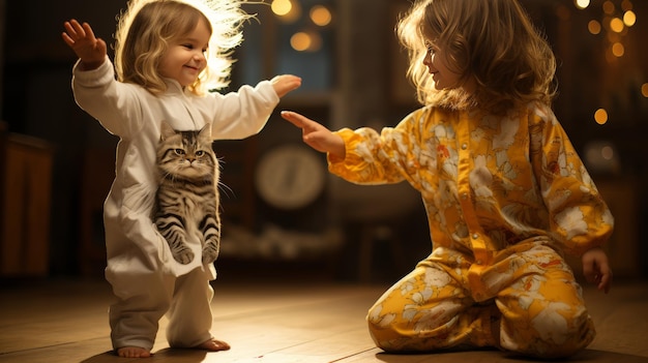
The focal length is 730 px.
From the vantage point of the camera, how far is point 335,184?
4059 mm

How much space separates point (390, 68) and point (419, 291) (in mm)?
3034

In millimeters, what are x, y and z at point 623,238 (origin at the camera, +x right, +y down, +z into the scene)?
(1577, 300, 3832)

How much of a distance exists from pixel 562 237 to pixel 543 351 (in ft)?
0.70

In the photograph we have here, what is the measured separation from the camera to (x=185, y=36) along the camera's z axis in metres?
1.41

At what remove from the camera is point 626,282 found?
11.7ft

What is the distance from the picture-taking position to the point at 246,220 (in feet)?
13.6

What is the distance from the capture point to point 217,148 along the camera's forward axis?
14.8ft

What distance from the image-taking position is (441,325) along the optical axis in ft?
4.70

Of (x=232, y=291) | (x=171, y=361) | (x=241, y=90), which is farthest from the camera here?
(x=232, y=291)

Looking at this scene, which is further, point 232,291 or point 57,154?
point 57,154

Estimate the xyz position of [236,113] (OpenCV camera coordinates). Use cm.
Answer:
(-18, -14, 150)

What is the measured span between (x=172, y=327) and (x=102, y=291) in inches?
68.4

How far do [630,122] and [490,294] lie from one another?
3.16m

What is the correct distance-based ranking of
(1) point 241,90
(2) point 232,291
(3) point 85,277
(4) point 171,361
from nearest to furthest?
(4) point 171,361 < (1) point 241,90 < (2) point 232,291 < (3) point 85,277

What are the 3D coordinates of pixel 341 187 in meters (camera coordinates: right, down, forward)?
(0.09, 0.03, 3.93)

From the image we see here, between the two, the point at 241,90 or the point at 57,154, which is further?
the point at 57,154

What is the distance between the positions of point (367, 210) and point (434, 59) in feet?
7.89

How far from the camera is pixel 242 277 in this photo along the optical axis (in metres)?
3.94

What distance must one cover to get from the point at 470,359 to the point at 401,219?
8.50ft

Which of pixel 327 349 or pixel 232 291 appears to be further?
pixel 232 291

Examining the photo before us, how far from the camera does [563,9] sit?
419 cm

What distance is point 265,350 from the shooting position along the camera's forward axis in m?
1.43
